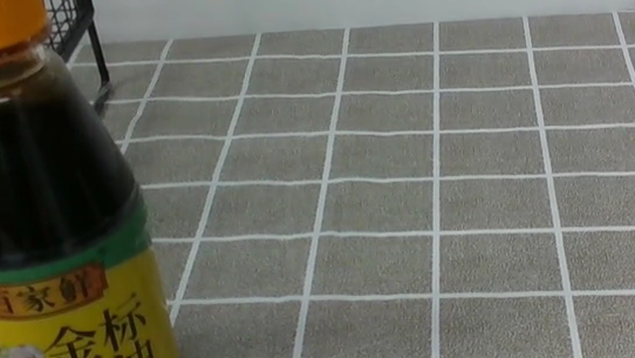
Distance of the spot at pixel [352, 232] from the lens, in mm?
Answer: 424 millimetres.
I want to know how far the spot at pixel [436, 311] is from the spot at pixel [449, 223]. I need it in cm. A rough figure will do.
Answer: 6 centimetres.
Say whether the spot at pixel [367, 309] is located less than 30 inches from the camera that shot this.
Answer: Yep.
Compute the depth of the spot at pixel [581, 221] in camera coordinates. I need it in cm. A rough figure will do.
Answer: 41 centimetres.
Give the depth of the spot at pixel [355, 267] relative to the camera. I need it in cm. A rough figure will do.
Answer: 41 centimetres.
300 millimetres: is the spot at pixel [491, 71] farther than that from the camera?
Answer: Yep.
